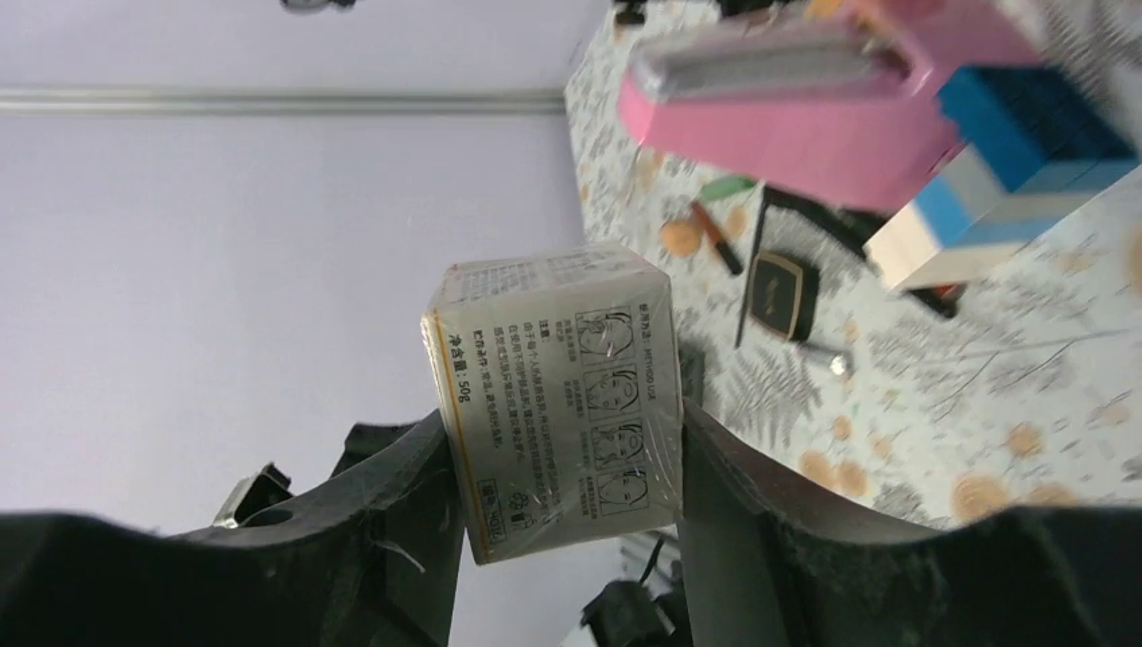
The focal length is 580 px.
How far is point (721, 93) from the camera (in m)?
0.276
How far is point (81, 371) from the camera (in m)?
0.772
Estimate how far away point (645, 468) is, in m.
0.121
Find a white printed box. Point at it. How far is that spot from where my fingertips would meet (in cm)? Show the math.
Where the fingertips would meet: pixel (573, 402), depth ≈ 14.9 cm
White printed box: pixel (544, 326), depth ≈ 10.8 cm
Forward = object depth − fingertip depth = 10.8 − 14.9 = -4.1 cm
Right of the fingertips ≈ -0.5 cm
Down from the fingertips ≈ -1.9 cm
Distance = √(forward² + right² + down²) = √((-4.1)² + (-0.5)² + (-1.9)²) = 4.5 cm
